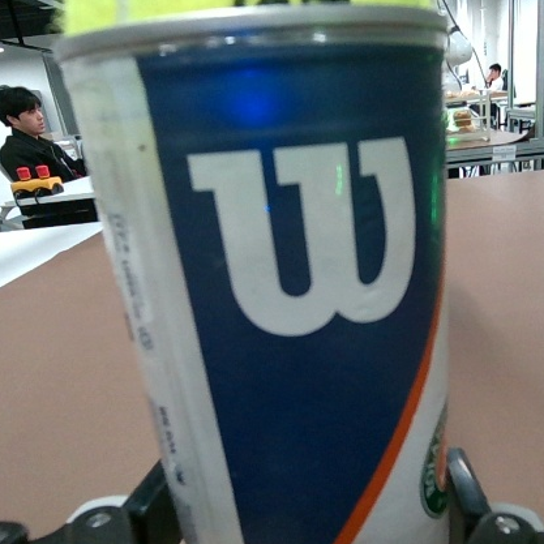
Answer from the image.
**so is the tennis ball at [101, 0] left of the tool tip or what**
Yes

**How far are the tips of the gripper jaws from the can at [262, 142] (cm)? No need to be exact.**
12 centimetres

